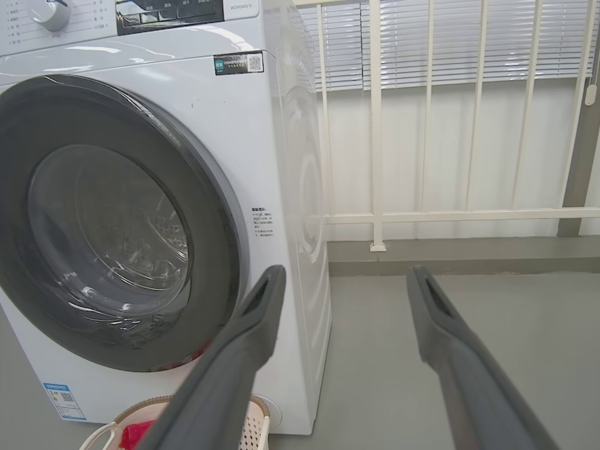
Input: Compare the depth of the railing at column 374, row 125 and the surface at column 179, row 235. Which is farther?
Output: the railing at column 374, row 125
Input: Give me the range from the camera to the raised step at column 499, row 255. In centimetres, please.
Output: roughly 110.2 cm
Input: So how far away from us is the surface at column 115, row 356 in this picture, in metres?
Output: roughly 0.542 m
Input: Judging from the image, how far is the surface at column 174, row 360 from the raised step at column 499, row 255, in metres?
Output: roughly 1.134 m
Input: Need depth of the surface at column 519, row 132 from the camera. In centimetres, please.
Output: roughly 106.8 cm
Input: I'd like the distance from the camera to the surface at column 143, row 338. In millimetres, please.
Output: roughly 524 mm
